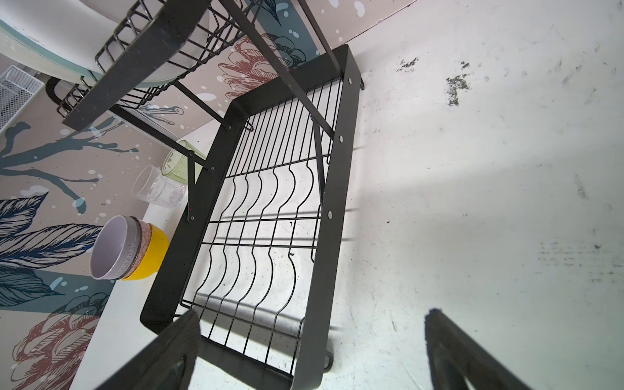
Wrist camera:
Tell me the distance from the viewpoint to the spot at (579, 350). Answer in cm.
15.5
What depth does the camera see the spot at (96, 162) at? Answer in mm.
666
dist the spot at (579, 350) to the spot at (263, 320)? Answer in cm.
28.8
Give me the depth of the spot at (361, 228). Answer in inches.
10.9
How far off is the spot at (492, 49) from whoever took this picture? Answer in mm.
277
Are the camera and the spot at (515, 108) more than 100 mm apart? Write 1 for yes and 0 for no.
1
